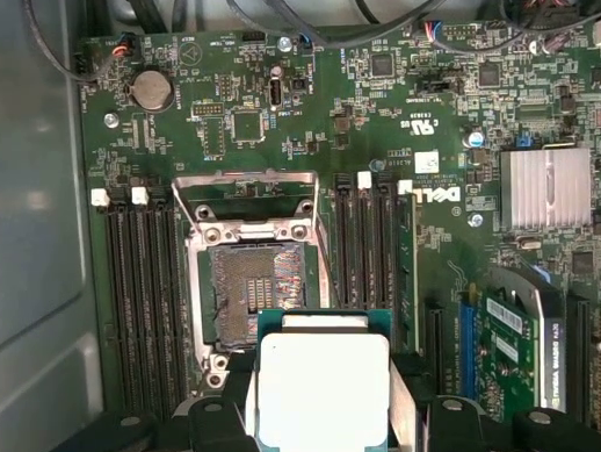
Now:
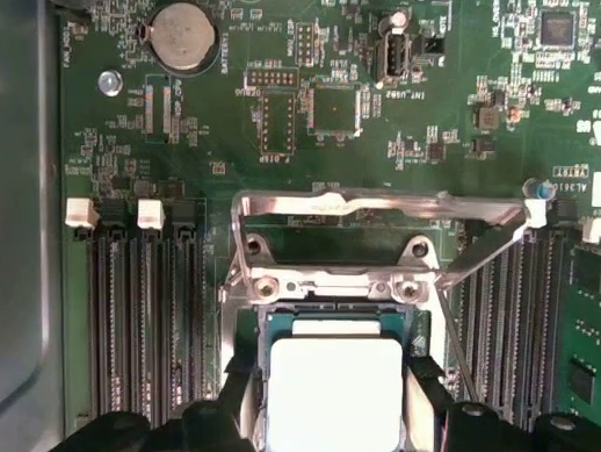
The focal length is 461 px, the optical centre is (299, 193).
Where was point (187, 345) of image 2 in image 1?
[168, 275]
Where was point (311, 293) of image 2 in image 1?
[240, 238]
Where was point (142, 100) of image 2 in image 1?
[131, 129]
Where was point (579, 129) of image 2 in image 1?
[402, 126]
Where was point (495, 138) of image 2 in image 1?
[349, 136]
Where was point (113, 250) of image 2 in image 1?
[119, 218]
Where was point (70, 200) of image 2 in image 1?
[92, 191]
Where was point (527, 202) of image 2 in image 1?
[359, 173]
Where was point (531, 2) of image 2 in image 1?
[365, 50]
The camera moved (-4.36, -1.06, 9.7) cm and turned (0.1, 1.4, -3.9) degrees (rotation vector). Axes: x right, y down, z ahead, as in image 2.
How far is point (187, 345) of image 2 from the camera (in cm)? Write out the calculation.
Match in image 1: (168, 275)
Lens distortion: small
Without the rotation = (168, 275) rotated by (-0.1, -1.4, 3.9) degrees = (150, 267)
Parallax in y = 267 − 345 = -78 px
Pixels from centre = 267 − 193 = 74 px
Depth = (focal length × move down − pixels from centre × move ahead) ÷ parallax = (461 × (-1.06) − 74 × 9.7) ÷ (-78) = (-488.66 − 717.8) ÷ (-78) = -1206.46 ÷ (-78) = 15.5 cm
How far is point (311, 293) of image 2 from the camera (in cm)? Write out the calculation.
Match in image 1: (240, 238)
Lens distortion: small
Without the rotation = (240, 238) rotated by (-0.1, -1.4, 3.9) degrees = (226, 234)
Parallax in x = 226 − 311 = -85 px
Pixels from centre = 226 − 299 = -73 px
Depth = (focal length × move right − pixels from centre × move ahead) ÷ parallax = (461 × (-4.36) − (-73) × 9.7) ÷ (-85) = (-2009.96 − (-708.1)) ÷ (-85) = -1301.86 ÷ (-85) = 15.3 cm
